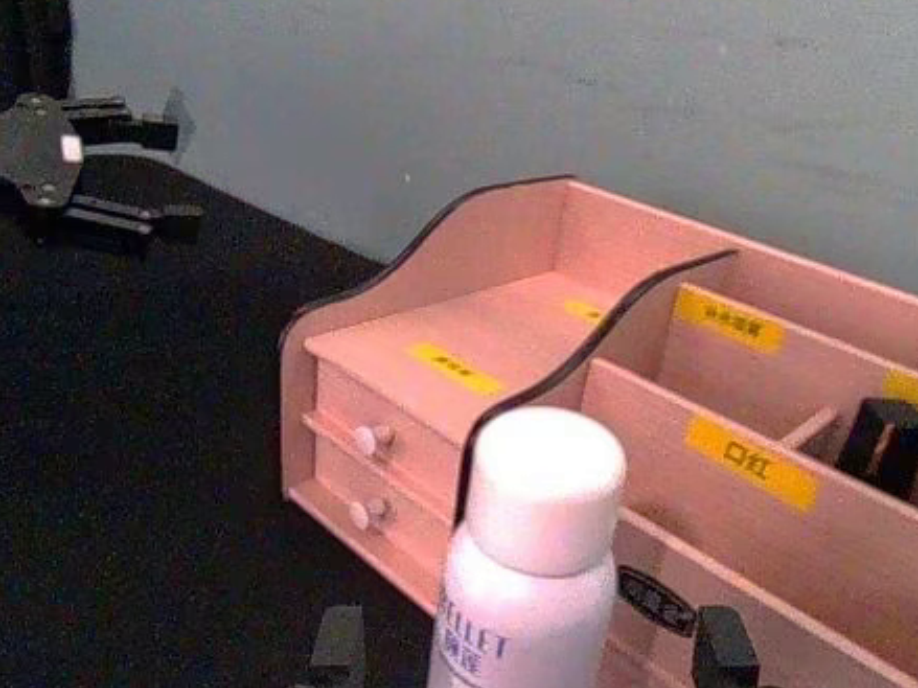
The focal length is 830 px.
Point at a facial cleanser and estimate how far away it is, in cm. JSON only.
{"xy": [523, 605], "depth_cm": 18.2}
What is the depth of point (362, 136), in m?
0.666
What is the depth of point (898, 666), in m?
0.271
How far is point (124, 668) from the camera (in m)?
0.296
